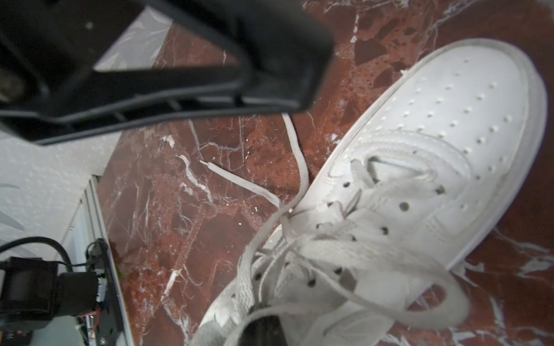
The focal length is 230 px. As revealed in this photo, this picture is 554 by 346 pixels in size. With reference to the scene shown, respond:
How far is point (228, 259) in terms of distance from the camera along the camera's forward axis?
0.248 metres

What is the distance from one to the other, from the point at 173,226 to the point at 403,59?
1.041ft

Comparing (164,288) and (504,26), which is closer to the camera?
(504,26)

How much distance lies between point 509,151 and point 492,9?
123mm

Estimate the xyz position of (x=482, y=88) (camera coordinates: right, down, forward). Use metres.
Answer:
(0.093, -0.036, 0.115)

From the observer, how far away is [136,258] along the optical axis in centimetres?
35.9

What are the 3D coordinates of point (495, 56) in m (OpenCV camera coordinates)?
(0.102, -0.051, 0.120)

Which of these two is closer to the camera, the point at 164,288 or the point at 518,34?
the point at 518,34

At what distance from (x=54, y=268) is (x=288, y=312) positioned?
44.1 centimetres

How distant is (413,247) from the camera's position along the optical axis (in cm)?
10.7

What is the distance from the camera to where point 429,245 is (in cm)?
10.7

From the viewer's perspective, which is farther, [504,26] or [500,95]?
[504,26]

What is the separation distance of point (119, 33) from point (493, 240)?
0.208 meters

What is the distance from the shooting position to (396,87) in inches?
5.86

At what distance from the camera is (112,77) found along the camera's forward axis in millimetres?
58

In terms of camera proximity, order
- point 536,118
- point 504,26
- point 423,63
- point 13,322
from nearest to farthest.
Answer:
point 536,118
point 423,63
point 504,26
point 13,322

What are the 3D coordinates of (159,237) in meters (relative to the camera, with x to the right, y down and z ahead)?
(-0.176, 0.091, 0.334)

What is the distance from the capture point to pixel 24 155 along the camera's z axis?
1.572ft

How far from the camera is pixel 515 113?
10.9 centimetres

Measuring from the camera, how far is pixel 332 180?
143mm

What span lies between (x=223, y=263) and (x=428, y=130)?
218 mm

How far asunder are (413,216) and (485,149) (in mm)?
40

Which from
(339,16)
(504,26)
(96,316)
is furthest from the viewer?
(96,316)
